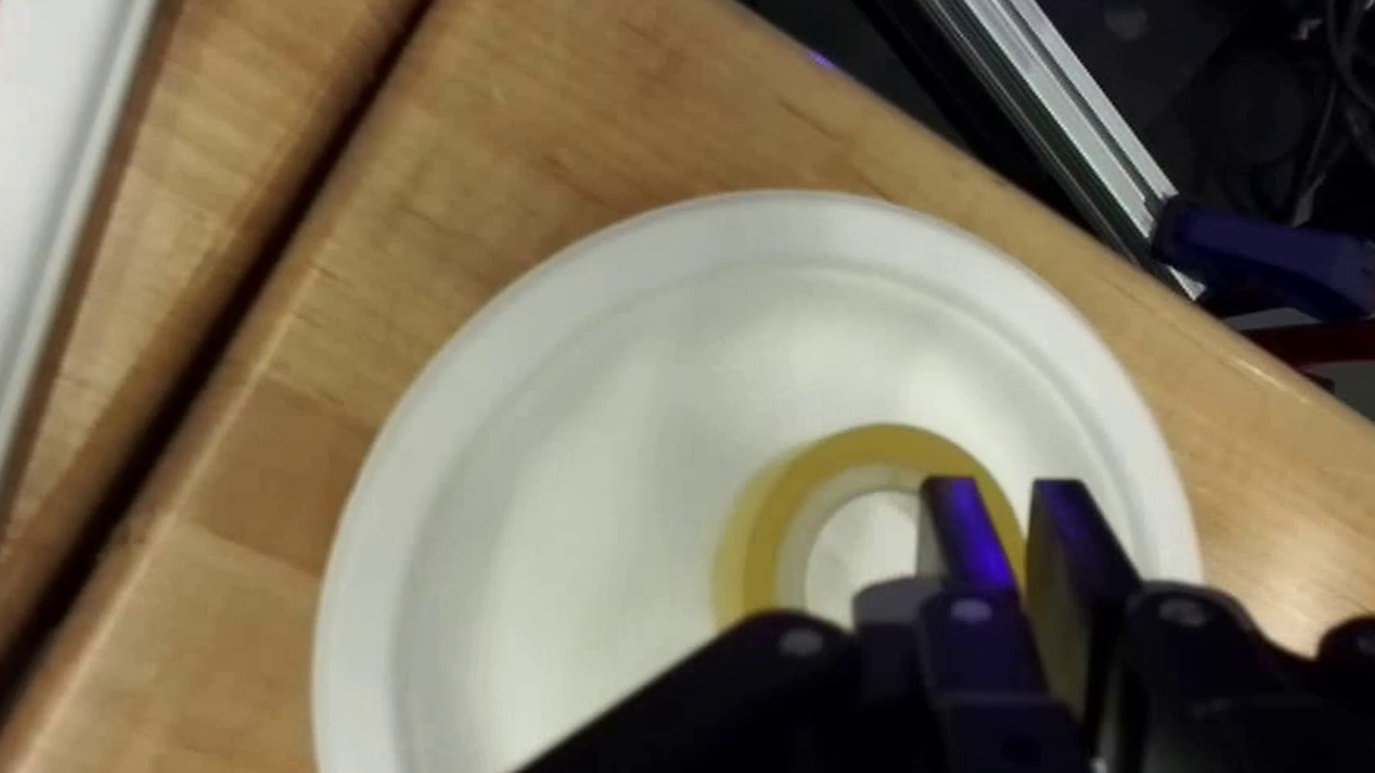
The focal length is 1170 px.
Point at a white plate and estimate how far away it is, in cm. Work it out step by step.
Position in the image: (765, 319)
Opposite edges: (321, 605), (1095, 336)
Span in the image = √((1095 - 321)² + (605 - 336)²) = 819 px
True span ≈ 13.5 cm
Depth = focal length · true span / span in the image = 1170 · 13.5 / 819 = 19.3 cm
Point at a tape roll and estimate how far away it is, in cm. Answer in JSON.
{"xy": [879, 458], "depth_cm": 20.7}
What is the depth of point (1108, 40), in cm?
48.2
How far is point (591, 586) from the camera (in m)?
0.19
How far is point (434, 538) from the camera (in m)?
0.18
